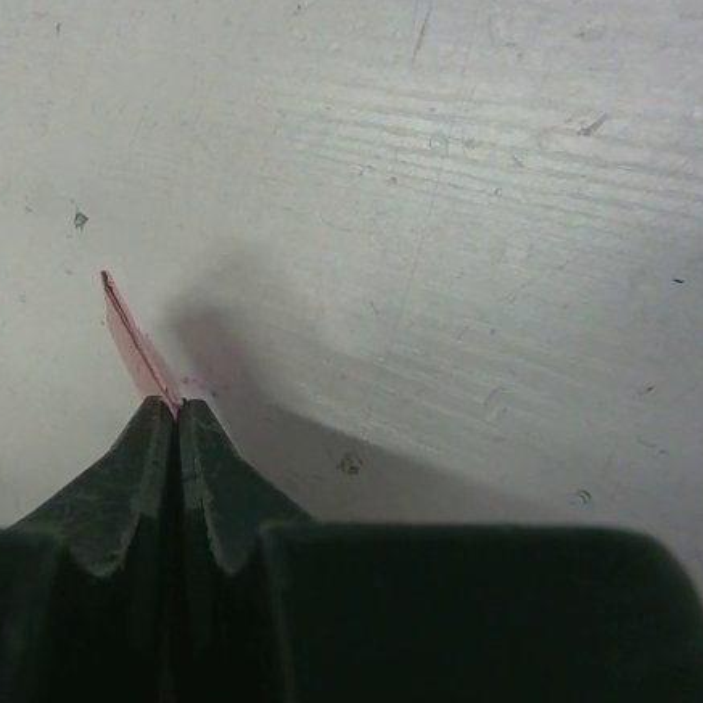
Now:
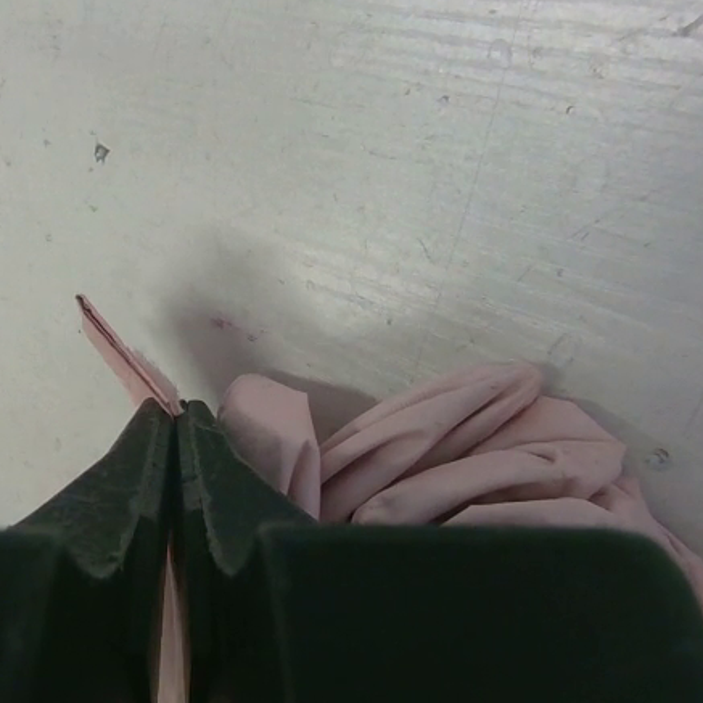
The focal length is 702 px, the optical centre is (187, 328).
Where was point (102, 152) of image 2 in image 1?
[81, 219]
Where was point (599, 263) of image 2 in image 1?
[525, 323]
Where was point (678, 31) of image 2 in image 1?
[581, 131]
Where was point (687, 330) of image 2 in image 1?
[601, 382]
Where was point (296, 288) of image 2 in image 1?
[259, 347]
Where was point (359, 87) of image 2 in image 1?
[319, 168]
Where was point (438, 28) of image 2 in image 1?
[387, 121]
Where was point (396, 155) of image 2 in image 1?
[351, 227]
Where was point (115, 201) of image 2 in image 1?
[90, 265]
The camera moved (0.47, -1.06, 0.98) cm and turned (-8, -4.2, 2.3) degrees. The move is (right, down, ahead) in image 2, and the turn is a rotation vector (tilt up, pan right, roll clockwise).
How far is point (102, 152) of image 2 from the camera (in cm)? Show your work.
In image 1: (81, 219)
Lens distortion: small
Without the rotation = (81, 219) rotated by (8, 4.2, -2.3) degrees = (124, 121)
Disparity in y = 121 − 152 = -31 px
Pixels from centre = 121 − 328 = -207 px
Depth = (focal length × move down − pixels from centre × move ahead) ÷ disparity = (702 × (-1.06) − (-207) × 0.98) ÷ (-31) = (-744.12 − (-202.86)) ÷ (-31) = -541.26 ÷ (-31) = 17.5 cm
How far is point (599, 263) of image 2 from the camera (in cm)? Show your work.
In image 1: (525, 323)
Lens distortion: small
Without the rotation = (525, 323) rotated by (8, 4.2, -2.3) degrees = (593, 207)
Disparity in y = 207 − 263 = -56 px
Pixels from centre = 207 − 328 = -121 px
Depth = (focal length × move down − pixels from centre × move ahead) ÷ disparity = (702 × (-1.06) − (-121) × 0.98) ÷ (-56) = (-744.12 − (-118.58)) ÷ (-56) = -625.54 ÷ (-56) = 11.2 cm
